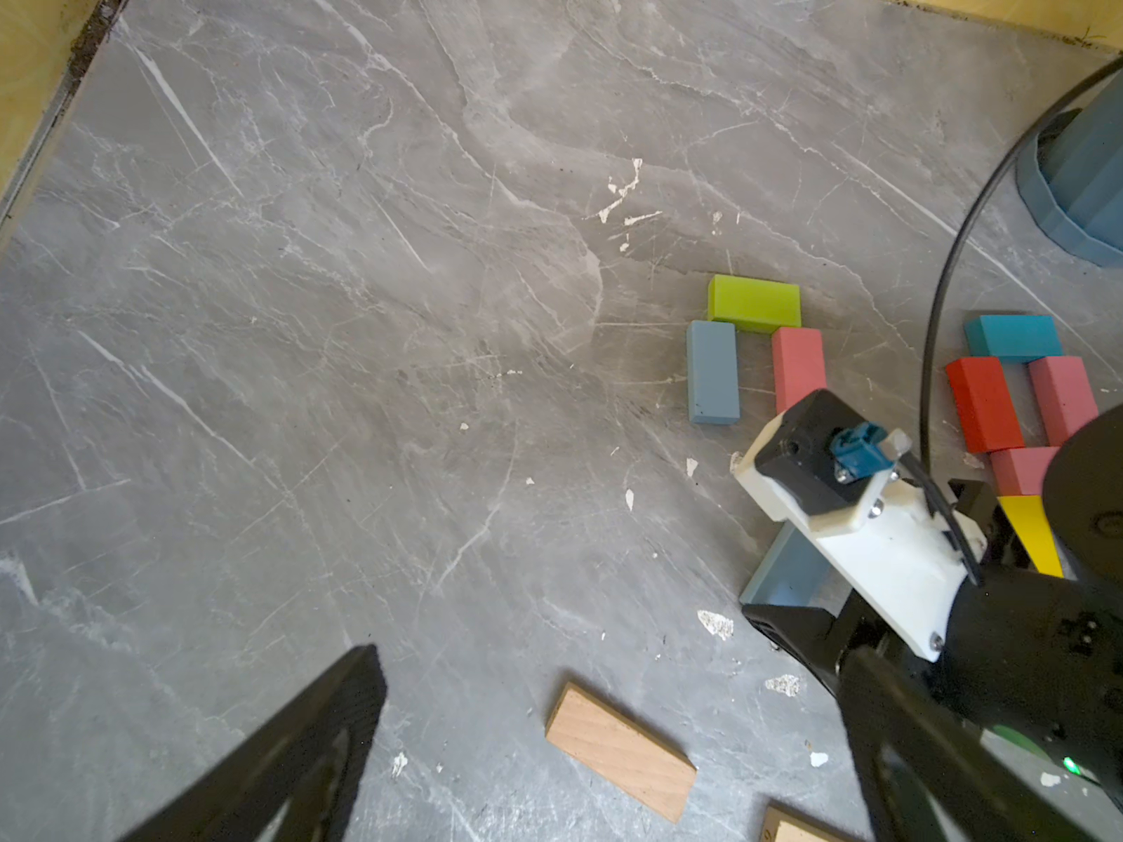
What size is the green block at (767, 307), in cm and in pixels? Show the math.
True size ≈ 6.4 cm
Edges: (708, 300), (801, 311)
Size in the image = √((801 − 708)² + (311 − 300)²) = 94 px
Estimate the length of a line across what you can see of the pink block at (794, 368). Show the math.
True size ≈ 3.4 cm
Edges: (774, 370), (825, 367)
Size in the image = √((825 − 774)² + (370 − 367)²) = 51 px
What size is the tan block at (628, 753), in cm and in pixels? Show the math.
True size ≈ 7.9 cm
Edges: (553, 704), (689, 793)
Size in the image = √((689 − 553)² + (793 − 704)²) = 163 px
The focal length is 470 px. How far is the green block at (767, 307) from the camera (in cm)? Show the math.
Depth = focal length × true size ÷ size in the image = 470 × 6.4 ÷ 94 = 32.0 cm
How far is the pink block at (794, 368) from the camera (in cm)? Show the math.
Depth = focal length × true size ÷ size in the image = 470 × 3.4 ÷ 51 = 31.3 cm
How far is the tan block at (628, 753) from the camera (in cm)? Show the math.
Depth = focal length × true size ÷ size in the image = 470 × 7.9 ÷ 163 = 22.8 cm
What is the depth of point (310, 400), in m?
0.274
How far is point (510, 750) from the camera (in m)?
0.241
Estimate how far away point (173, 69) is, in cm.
32.2
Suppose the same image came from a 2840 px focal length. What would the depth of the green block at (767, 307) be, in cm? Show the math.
Depth = focal length × true size ÷ size in the image = 2840 × 6.4 ÷ 94 = 193.4 cm
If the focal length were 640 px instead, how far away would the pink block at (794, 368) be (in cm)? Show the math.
Depth = focal length × true size ÷ size in the image = 640 × 3.4 ÷ 51 = 42.7 cm
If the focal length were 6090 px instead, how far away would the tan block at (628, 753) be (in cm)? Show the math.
Depth = focal length × true size ÷ size in the image = 6090 × 7.9 ÷ 163 = 295.2 cm
